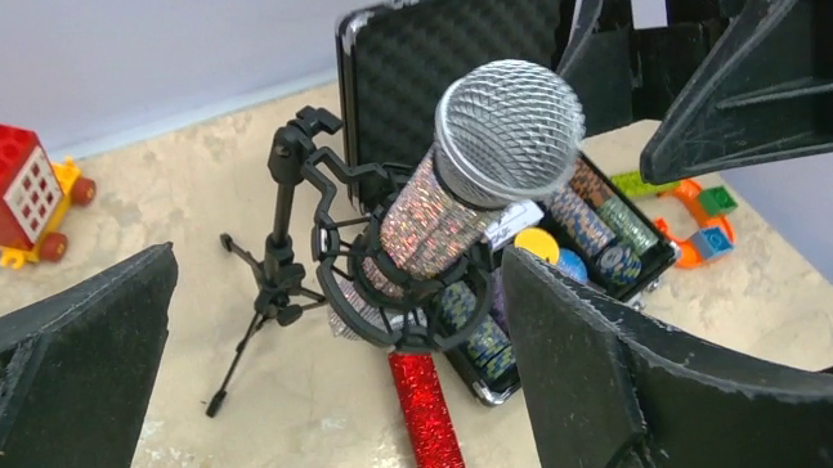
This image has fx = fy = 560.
Along the camera's viewing axis, the silver-glitter microphone @ x=501, y=154 is 0.184 m out.
The tripod stand @ x=277, y=273 and the silver-glitter microphone @ x=501, y=154 sit about 0.250 m from each other.
The silver-glitter microphone @ x=501, y=154 is roughly 0.041 m across.
